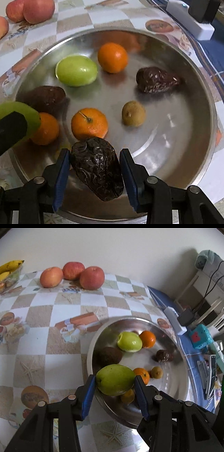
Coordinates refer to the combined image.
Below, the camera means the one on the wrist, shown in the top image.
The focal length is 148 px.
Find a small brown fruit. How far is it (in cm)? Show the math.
Pixel: (133, 113)
Edges: (133, 100), (133, 126)
Size in pixels = 126 − 100 = 26 px
Real size ≈ 2.6 cm
Depth = focal length × real size ÷ size in pixels = 148 × 2.6 ÷ 26 = 14.8 cm
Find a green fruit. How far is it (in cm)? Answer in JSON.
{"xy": [76, 70], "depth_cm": 16.1}
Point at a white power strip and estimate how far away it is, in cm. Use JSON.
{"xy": [190, 19], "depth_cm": 18.6}
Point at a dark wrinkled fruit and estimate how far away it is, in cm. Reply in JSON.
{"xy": [98, 170], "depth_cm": 10.0}
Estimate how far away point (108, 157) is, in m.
0.107
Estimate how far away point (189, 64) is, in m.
0.141
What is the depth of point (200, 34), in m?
0.186
